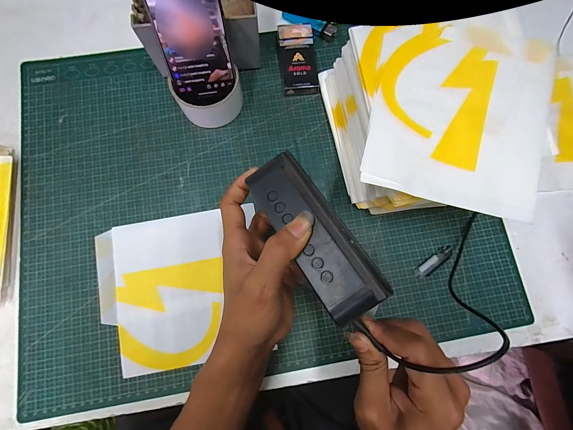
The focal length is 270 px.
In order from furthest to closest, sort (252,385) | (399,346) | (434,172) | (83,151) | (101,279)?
1. (83,151)
2. (101,279)
3. (434,172)
4. (252,385)
5. (399,346)

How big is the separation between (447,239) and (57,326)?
0.478m

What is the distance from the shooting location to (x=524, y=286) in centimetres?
33.8

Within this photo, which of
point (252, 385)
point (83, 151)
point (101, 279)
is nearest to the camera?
point (252, 385)

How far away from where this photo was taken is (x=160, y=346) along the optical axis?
1.037ft

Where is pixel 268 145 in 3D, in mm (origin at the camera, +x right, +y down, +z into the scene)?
(-24, -93, 367)

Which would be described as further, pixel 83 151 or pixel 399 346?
pixel 83 151

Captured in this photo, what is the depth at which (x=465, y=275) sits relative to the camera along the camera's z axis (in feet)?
1.109

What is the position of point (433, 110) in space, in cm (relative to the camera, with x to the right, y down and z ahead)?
(15.3, -10.8, 28.5)

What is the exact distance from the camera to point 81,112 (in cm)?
36.8

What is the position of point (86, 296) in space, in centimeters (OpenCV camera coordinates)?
(-23.6, 9.7, 32.4)

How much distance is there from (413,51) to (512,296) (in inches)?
12.25

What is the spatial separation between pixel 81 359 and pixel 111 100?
1.073 feet

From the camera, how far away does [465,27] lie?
0.985ft

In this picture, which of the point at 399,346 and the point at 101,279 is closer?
the point at 399,346

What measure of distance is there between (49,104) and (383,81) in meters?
0.428

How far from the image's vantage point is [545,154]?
0.918ft

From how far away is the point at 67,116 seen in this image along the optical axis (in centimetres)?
36.6

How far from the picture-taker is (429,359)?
0.184 m

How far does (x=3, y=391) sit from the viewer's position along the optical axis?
302mm

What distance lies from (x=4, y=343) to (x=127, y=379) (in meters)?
0.149

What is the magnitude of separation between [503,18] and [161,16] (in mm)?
375

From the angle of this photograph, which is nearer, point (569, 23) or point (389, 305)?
point (389, 305)
